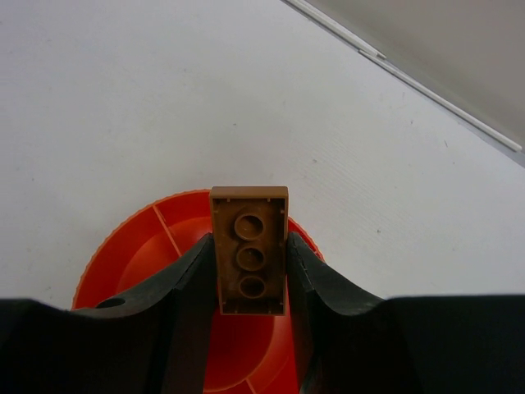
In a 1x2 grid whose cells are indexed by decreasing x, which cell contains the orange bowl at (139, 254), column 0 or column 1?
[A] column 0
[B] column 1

[B]

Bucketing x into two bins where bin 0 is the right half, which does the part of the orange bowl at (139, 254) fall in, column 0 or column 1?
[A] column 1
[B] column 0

[A]

